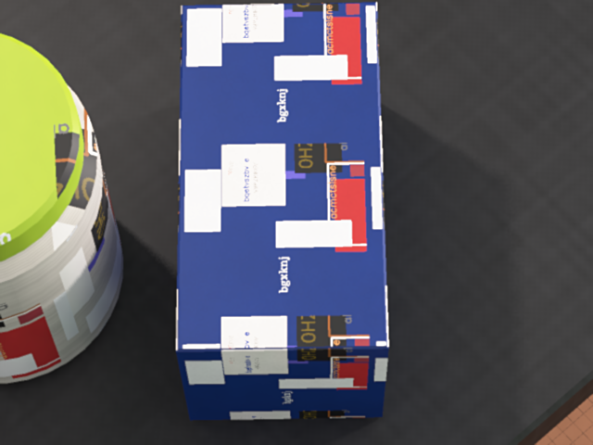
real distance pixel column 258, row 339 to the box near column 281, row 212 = 4 cm
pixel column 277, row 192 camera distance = 62 cm
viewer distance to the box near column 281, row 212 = 62 cm
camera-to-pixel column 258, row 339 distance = 60 cm
